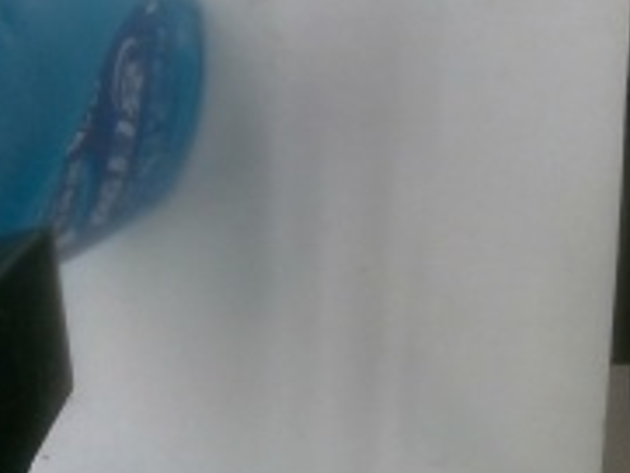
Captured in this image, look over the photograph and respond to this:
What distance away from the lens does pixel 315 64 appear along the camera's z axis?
262 mm

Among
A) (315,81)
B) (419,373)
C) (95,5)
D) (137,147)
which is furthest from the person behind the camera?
(419,373)

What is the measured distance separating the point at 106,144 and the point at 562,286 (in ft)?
0.559

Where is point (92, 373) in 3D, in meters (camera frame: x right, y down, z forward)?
(-0.089, 0.055, 0.298)

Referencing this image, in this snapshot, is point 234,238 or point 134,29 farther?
point 234,238

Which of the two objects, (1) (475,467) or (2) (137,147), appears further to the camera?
(1) (475,467)

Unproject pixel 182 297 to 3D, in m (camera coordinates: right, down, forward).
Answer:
(-0.050, 0.023, 0.287)

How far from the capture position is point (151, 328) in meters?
0.291

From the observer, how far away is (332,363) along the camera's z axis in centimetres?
28.8

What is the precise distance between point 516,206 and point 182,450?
16.1 centimetres

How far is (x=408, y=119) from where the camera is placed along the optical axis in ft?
0.865

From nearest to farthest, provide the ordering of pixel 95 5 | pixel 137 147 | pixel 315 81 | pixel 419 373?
1. pixel 95 5
2. pixel 137 147
3. pixel 315 81
4. pixel 419 373

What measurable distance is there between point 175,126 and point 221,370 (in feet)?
0.336

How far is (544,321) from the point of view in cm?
27.7

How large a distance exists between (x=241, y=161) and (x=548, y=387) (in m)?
0.141

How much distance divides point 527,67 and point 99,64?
0.148 m

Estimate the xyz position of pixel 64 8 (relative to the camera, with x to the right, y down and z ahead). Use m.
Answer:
(-0.054, -0.049, 0.162)

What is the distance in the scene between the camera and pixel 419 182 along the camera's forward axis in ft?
0.880

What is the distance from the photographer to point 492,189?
267mm

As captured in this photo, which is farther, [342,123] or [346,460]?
[346,460]

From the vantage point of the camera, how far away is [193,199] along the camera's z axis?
27.7cm

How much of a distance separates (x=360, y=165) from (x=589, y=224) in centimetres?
8.3

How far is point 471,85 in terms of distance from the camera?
0.849 feet
